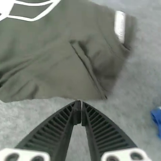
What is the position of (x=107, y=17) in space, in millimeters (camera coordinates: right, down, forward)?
(41, -95, 227)

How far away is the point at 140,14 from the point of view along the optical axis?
0.232 metres

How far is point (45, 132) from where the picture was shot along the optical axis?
3.72 inches

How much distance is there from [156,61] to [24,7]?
0.208m

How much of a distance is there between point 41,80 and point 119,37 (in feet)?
0.439

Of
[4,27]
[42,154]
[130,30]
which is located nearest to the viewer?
[42,154]

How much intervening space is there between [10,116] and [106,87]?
0.464ft

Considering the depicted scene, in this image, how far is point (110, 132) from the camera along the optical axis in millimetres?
93

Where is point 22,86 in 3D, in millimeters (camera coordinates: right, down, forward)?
(-79, 8, 216)

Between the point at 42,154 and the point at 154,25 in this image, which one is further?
the point at 154,25

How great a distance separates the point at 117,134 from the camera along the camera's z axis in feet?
0.297

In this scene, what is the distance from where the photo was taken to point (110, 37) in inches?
8.93

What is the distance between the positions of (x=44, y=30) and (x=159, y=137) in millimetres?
240

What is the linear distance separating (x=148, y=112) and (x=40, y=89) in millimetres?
170

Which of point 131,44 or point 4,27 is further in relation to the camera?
point 131,44

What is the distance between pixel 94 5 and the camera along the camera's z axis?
0.737 feet

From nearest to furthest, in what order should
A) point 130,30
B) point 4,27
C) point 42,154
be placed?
point 42,154
point 4,27
point 130,30

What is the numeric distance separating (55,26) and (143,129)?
0.206 metres

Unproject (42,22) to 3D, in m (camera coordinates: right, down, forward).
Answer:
(-0.053, -0.082, 0.218)

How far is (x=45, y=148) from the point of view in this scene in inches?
3.22

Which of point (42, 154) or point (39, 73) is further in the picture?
point (39, 73)

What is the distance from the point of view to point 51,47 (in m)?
0.219

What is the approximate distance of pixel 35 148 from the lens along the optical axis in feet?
0.268
